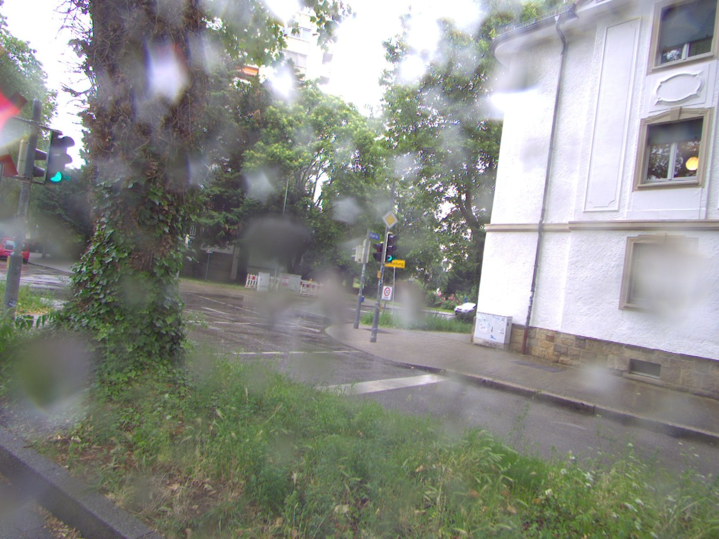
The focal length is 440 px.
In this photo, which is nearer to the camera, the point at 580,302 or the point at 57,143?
the point at 57,143

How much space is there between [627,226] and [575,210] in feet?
5.02

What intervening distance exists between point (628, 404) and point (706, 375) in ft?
10.5

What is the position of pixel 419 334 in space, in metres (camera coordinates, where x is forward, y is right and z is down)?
(15.86, 2.19, 2.28)

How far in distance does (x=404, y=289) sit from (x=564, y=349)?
42.4m

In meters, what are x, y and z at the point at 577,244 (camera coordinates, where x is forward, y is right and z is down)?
(12.17, 6.11, -0.68)

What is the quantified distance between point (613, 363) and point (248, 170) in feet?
91.6

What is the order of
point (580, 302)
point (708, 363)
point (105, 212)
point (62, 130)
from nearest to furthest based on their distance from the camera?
point (62, 130) → point (708, 363) → point (580, 302) → point (105, 212)

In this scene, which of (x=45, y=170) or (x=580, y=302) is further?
(x=580, y=302)

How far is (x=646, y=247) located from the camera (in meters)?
11.0

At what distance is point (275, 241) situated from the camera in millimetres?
36173

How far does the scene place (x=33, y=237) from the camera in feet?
23.5

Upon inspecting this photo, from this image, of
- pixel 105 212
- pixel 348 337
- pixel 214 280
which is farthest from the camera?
pixel 214 280

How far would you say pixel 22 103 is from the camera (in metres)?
7.01

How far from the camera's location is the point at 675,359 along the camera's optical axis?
32.9 ft

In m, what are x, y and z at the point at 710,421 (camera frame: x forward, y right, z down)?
(7.43, 6.15, 2.56)

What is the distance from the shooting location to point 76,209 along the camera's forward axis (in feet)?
130

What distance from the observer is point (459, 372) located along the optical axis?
9250 mm

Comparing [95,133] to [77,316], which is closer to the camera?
[77,316]

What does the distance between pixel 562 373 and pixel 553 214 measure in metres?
4.86

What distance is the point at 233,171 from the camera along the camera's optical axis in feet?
118

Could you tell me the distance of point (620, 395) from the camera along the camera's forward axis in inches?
342

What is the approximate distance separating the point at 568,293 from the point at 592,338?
4.55ft
